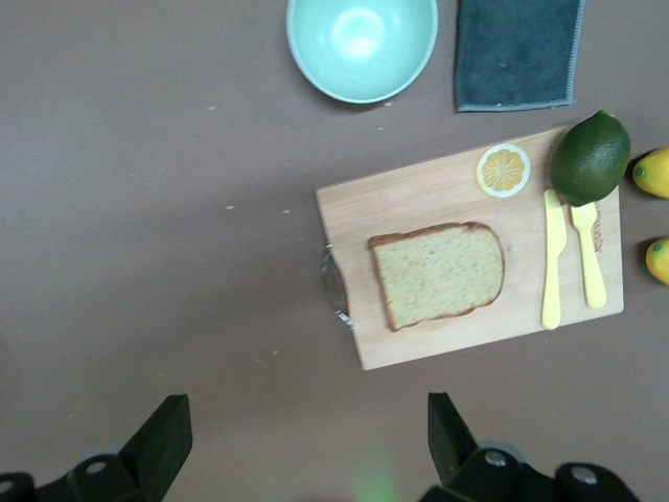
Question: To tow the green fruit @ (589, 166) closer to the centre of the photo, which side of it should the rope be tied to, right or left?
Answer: Left.

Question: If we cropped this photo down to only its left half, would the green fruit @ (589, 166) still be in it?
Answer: No.

